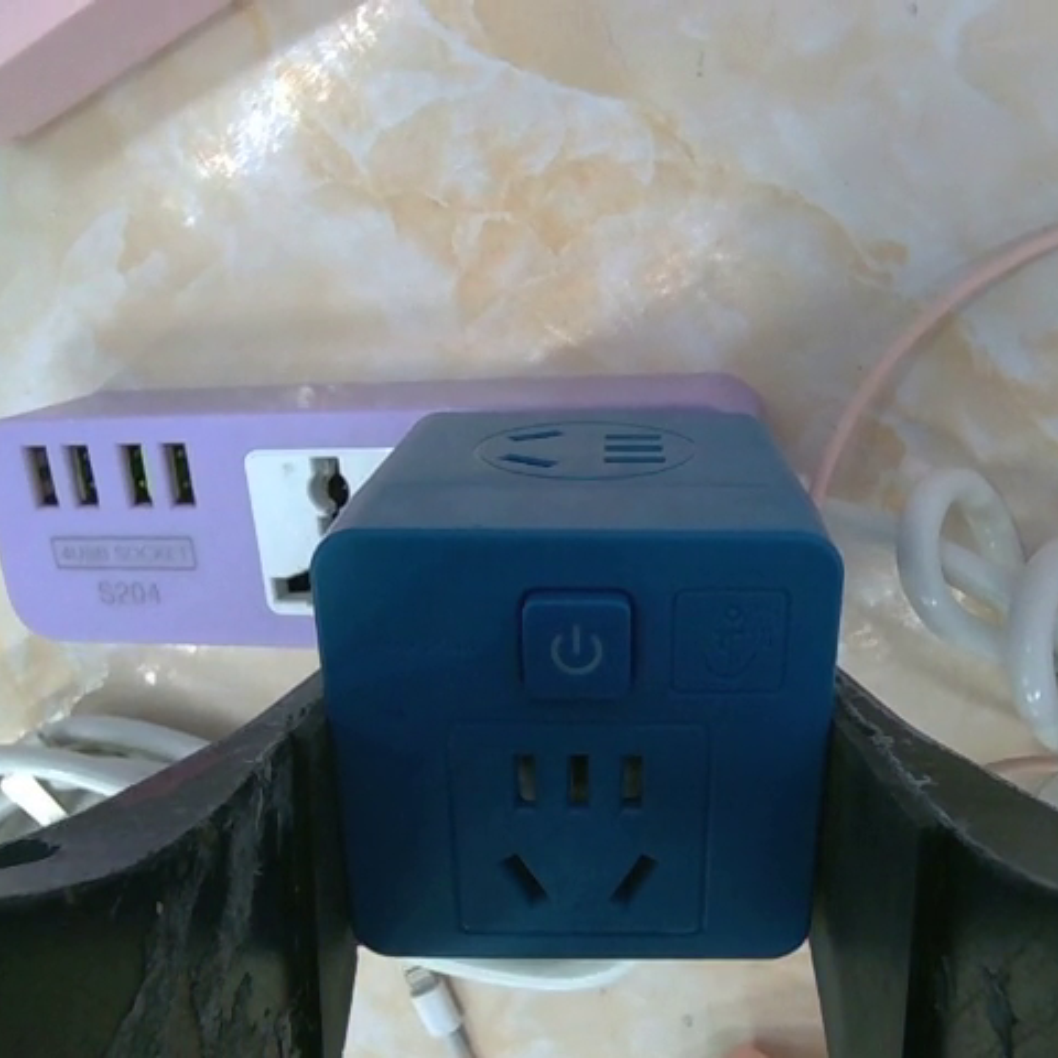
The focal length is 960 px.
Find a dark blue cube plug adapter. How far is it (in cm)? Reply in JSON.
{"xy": [578, 563], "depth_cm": 10.2}
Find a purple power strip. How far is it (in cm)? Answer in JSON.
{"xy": [164, 490], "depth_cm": 18.8}
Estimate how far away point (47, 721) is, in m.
0.249
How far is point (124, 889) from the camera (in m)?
0.064
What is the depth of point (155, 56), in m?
0.192
